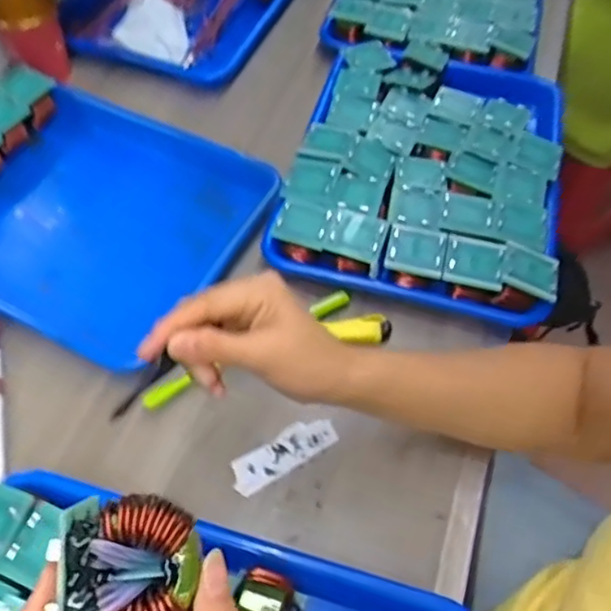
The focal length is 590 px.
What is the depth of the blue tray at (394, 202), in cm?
56.8
